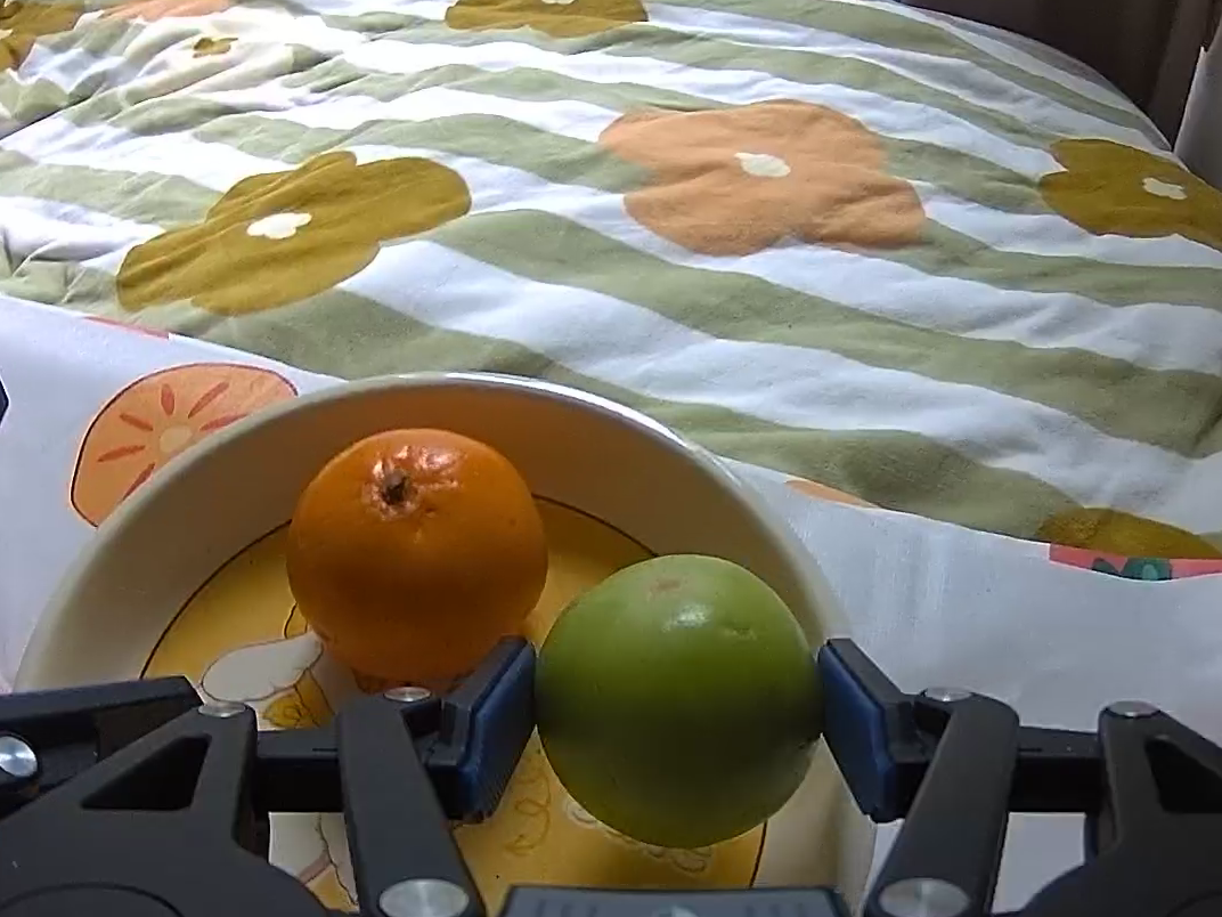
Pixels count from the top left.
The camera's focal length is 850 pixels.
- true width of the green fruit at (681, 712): 1.8 in
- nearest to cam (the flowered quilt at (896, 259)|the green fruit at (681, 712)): The green fruit
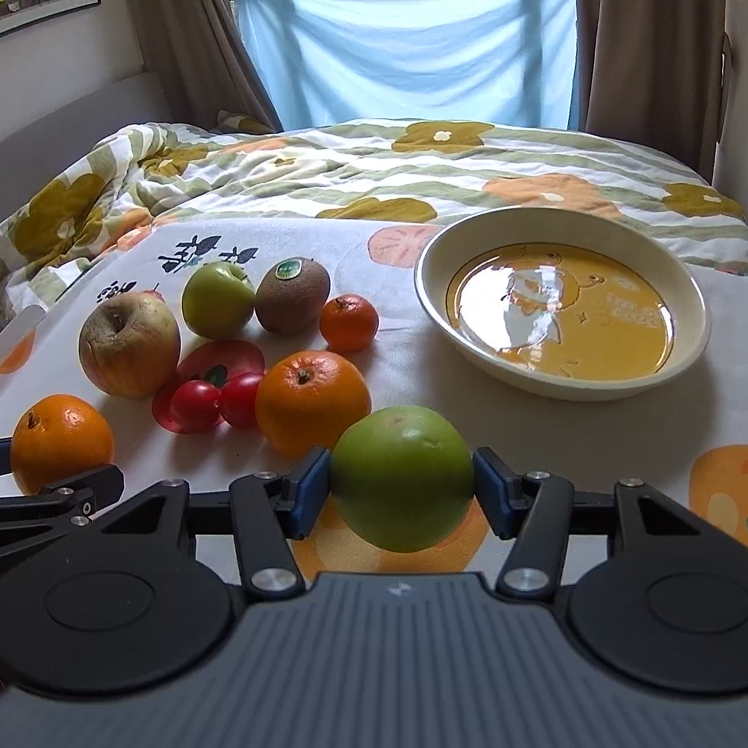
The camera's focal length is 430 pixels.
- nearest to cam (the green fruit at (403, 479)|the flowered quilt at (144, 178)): The green fruit
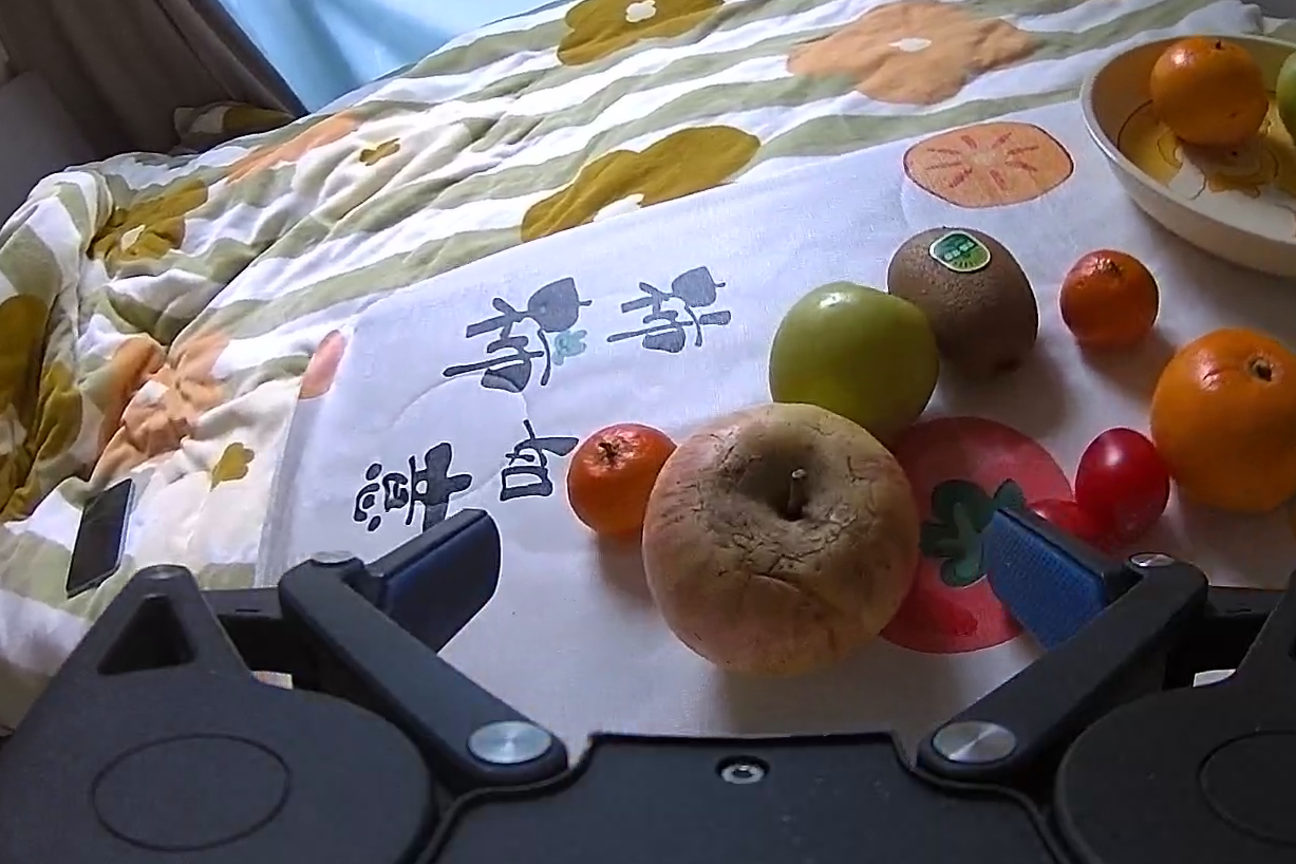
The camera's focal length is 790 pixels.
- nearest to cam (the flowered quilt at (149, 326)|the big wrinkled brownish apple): The big wrinkled brownish apple
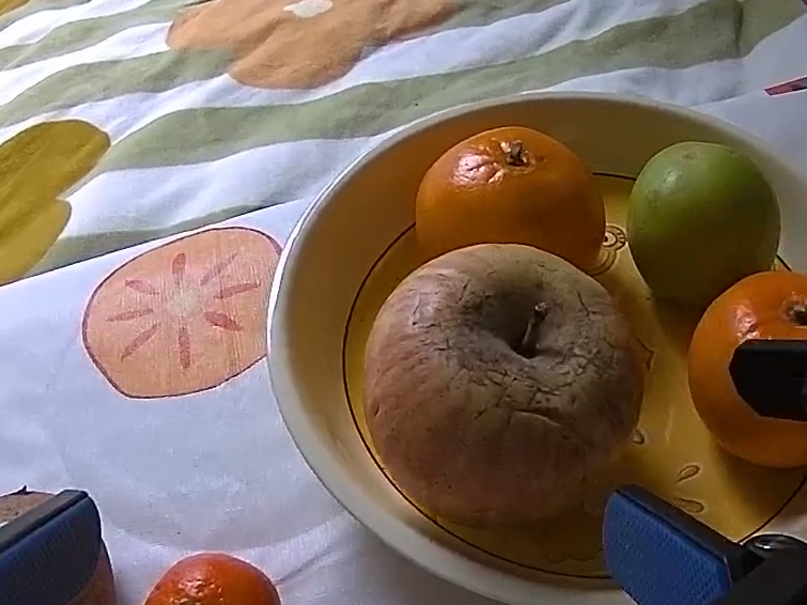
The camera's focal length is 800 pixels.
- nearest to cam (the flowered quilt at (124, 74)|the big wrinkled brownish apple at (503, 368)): The big wrinkled brownish apple
